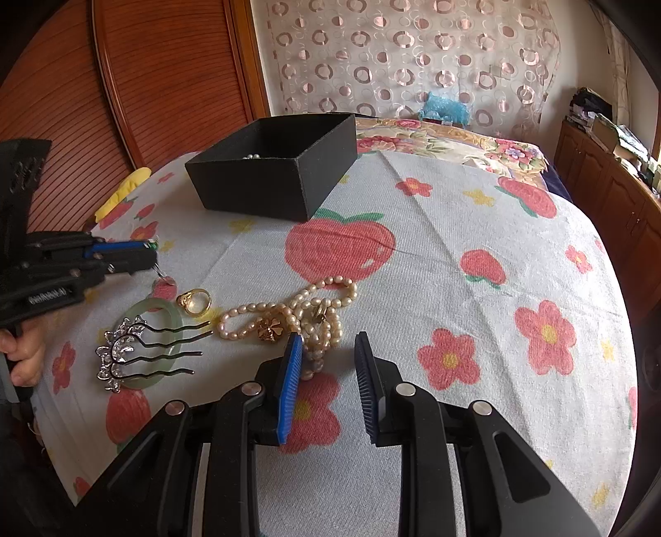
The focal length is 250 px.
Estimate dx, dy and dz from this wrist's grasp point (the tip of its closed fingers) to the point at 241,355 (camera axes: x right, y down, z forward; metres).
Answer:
(-0.050, 0.007, 0.002)

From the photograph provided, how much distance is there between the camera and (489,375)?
10.7 cm

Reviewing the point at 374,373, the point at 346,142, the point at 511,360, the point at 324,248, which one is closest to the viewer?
the point at 374,373

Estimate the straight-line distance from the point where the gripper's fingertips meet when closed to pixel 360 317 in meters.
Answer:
0.02

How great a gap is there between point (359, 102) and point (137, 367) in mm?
2162

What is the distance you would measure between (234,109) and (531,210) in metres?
1.32

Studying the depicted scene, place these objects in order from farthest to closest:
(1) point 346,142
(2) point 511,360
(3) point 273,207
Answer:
(1) point 346,142 → (3) point 273,207 → (2) point 511,360

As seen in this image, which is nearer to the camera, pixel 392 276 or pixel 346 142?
pixel 392 276

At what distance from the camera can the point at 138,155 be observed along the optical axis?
2.111 ft

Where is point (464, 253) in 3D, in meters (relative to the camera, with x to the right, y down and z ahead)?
(0.096, -0.018, 0.162)

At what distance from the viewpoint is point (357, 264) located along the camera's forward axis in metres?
0.17

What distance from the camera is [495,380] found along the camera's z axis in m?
0.10

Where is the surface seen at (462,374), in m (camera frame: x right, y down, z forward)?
(0.068, 0.049, 0.110)

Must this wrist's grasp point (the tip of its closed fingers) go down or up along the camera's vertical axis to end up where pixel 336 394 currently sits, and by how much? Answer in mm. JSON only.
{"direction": "down", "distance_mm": 19}

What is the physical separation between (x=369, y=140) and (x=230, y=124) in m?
0.69

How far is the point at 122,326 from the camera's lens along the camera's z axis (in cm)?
14.3

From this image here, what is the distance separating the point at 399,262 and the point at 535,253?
119mm

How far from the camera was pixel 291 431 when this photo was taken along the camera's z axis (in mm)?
103

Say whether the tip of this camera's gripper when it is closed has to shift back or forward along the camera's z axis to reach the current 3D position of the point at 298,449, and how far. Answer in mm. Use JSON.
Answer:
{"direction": "back", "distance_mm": 32}

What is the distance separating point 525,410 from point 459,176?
232 millimetres

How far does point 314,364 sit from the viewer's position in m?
0.12

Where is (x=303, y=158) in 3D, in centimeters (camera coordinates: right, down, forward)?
(-1.8, -8.3, 16.3)

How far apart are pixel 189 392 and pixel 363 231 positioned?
159 millimetres

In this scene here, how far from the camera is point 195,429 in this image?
2.40 inches

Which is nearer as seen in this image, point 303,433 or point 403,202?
point 303,433

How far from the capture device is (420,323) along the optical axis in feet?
0.43

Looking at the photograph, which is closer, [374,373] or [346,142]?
[374,373]
